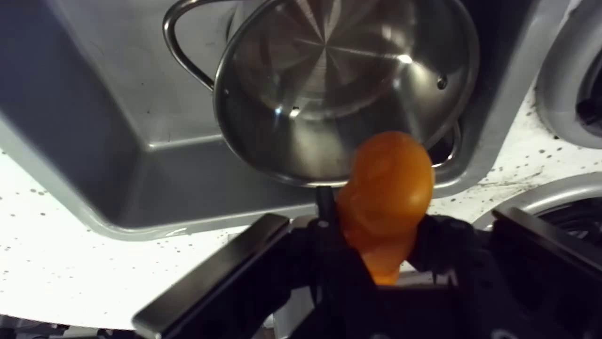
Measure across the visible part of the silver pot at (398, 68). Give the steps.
Physical span: about 12.6 cm
Edge pixels: (214, 93), (471, 93)
Span in pixels = 471 - 214 = 257 px
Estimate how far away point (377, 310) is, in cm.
7.5
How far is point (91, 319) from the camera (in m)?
0.354
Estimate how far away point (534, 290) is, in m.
0.104
